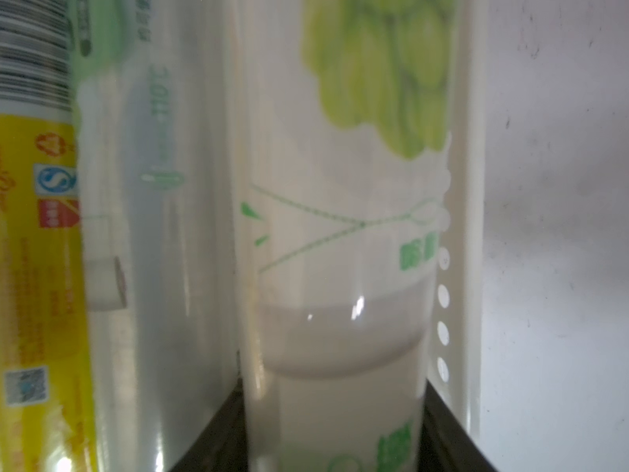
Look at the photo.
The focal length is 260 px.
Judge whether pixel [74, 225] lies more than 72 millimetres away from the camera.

Yes

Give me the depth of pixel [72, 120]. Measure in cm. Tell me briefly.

The depth of pixel [72, 120] is 9 centimetres.

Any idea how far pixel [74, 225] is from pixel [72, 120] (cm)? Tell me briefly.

The segment joining pixel [74, 225] and pixel [72, 120] has a length of 3 centimetres.

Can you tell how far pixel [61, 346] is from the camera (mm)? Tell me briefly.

The camera is separated from pixel [61, 346] by 93 millimetres.

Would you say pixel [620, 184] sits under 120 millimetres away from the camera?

No

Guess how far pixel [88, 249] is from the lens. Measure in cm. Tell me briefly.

In camera coordinates, pixel [88, 249] has a depth of 9 centimetres.

